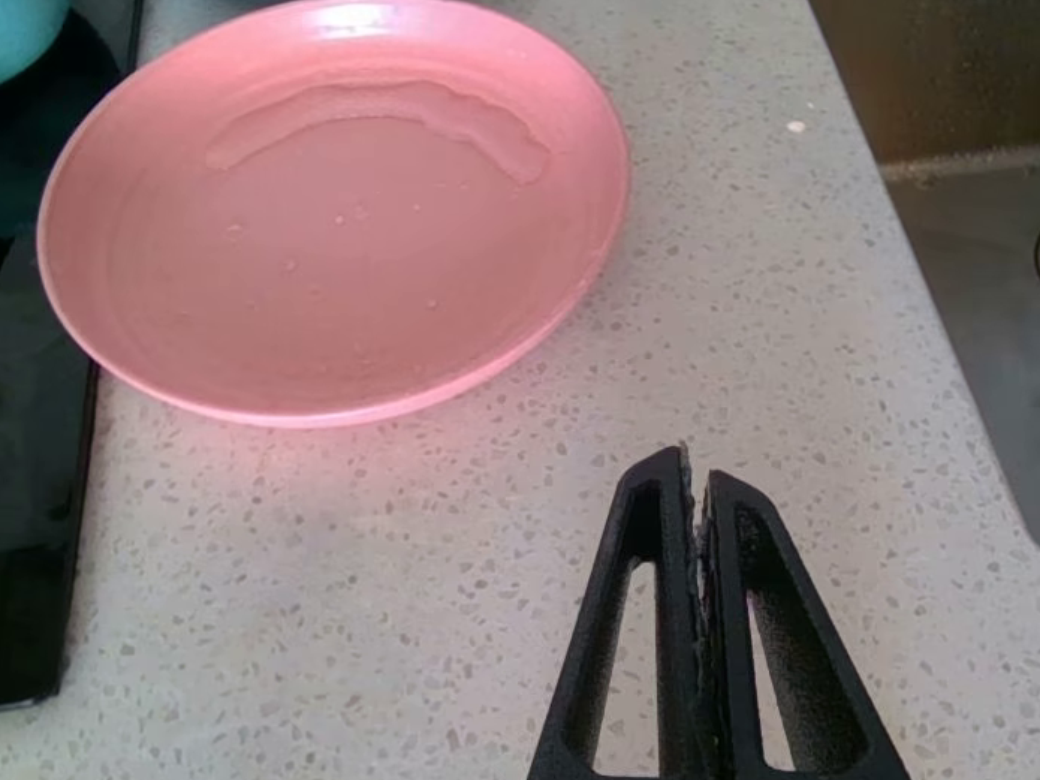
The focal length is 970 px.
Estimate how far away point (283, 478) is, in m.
0.309
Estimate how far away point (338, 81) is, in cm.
39.3
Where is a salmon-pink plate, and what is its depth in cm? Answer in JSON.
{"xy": [335, 199], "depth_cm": 36.8}
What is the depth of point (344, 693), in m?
0.277
